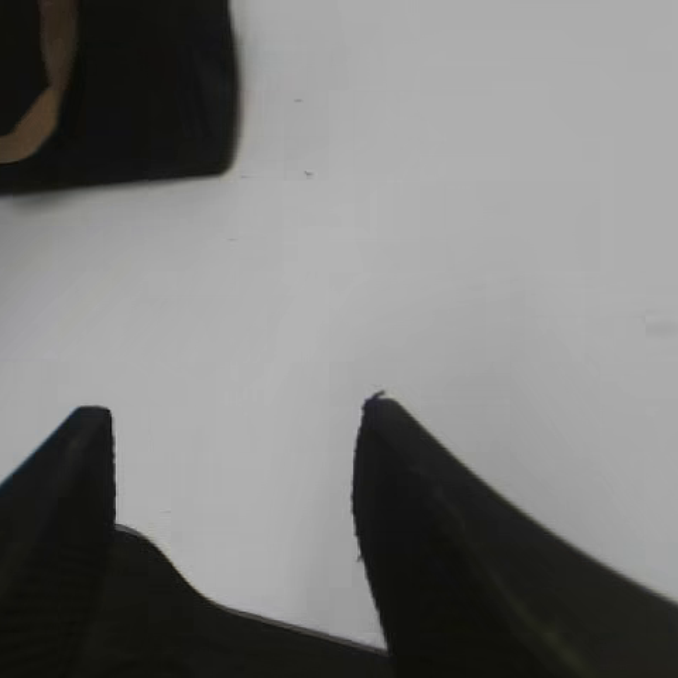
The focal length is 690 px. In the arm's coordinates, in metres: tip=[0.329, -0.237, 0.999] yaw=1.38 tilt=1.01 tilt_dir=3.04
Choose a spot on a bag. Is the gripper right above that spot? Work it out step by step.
Bag: pixel (141, 85)
Going straight down, the gripper lands at: (306, 651)
Error right in the picture ~ -0.072 m
Error up in the picture ~ 0.297 m
Picture right, in the arm's axes = (cos(yaw), sin(yaw)) = (cos(1.38), sin(1.38)) = (0.190, 0.982)
Picture up, in the arm's axes = (-sin(yaw), cos(yaw)) = (-0.982, 0.190)
Move = error right * picture right + error up * picture up = -0.072 * (0.190, 0.982) + 0.297 * (-0.982, 0.190) = (-0.305, -0.014) m
New position = tip + move = (0.329, -0.237) + (-0.305, -0.014) = (0.024, -0.251) m
Distance to move = sqrt((-0.305)**2 + (-0.014)**2) = 0.305 m
Lined up (within 0.02 m)? 0.305 >= 0.02, so no
